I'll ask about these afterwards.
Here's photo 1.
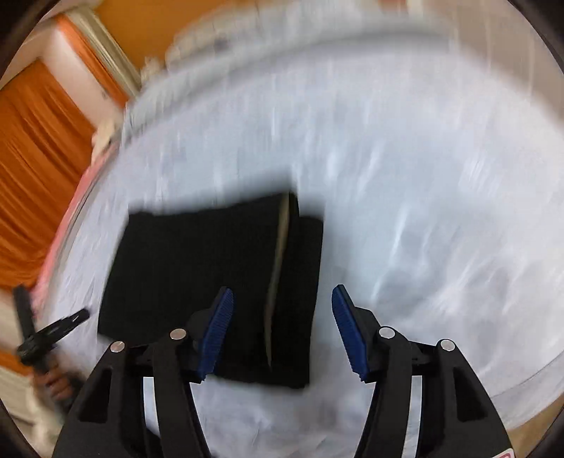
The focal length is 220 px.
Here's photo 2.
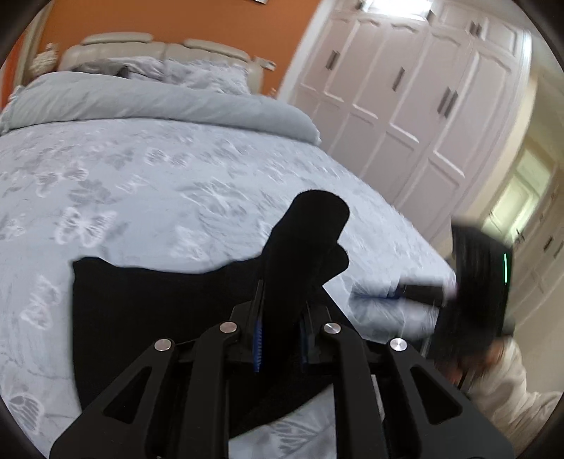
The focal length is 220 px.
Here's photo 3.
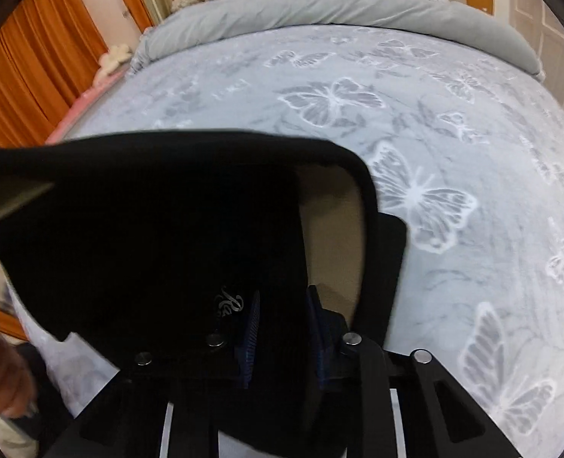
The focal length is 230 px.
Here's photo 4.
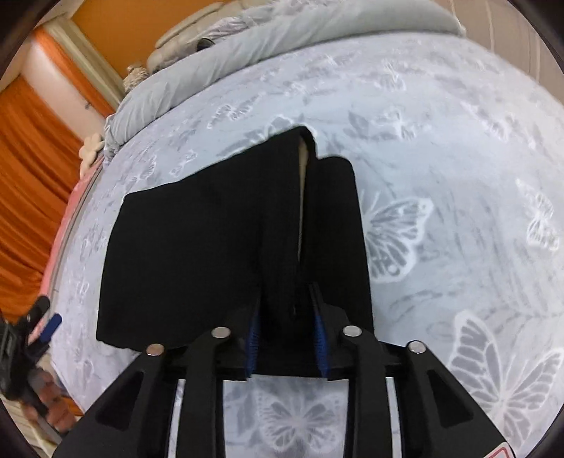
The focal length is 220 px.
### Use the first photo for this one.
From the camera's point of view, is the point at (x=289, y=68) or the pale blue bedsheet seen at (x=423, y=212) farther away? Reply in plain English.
Depth comparison of the pale blue bedsheet seen at (x=423, y=212) and the point at (x=289, y=68): the farther is the point at (x=289, y=68).

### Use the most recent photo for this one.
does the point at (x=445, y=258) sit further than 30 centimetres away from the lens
No

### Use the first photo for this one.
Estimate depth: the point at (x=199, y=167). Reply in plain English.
The z-distance from the camera to the point at (x=199, y=167) is 38 centimetres.

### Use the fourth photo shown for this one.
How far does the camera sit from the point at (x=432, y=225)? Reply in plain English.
The z-distance from the camera to the point at (x=432, y=225) is 15 centimetres.

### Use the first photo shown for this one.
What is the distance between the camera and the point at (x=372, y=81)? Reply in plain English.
Relative to the camera, the point at (x=372, y=81) sits at a depth of 35 centimetres.

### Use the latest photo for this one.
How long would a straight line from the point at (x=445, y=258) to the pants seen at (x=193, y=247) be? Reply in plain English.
Straight-line distance, the point at (x=445, y=258) to the pants seen at (x=193, y=247): 23 centimetres.

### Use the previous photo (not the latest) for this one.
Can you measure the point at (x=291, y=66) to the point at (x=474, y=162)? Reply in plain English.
The 3D distance between the point at (x=291, y=66) and the point at (x=474, y=162) comes to 35 centimetres.

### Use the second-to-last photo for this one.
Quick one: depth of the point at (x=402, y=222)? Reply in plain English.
Seen from the camera, the point at (x=402, y=222) lies at a depth of 17 centimetres.

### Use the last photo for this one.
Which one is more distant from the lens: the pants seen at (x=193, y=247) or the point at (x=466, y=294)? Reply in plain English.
Between the pants seen at (x=193, y=247) and the point at (x=466, y=294), the one lying at greater depth is the pants seen at (x=193, y=247).

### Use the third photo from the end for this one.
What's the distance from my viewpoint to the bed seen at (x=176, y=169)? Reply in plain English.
Along the camera's viewing axis, the bed seen at (x=176, y=169) is 46 centimetres out.

